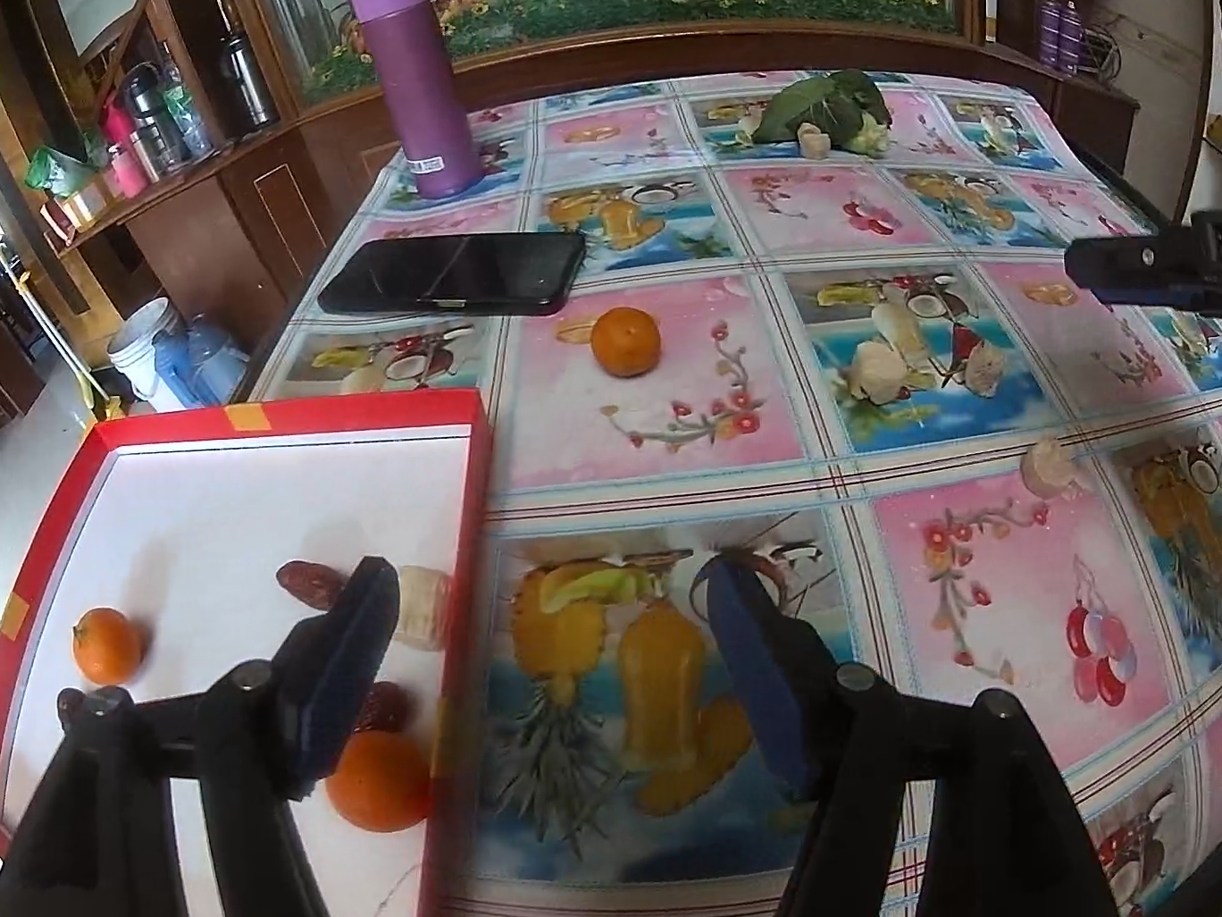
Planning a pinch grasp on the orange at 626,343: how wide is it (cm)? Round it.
3
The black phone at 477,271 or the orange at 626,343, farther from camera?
black phone
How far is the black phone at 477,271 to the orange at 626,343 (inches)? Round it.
5
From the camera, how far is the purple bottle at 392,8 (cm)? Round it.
32
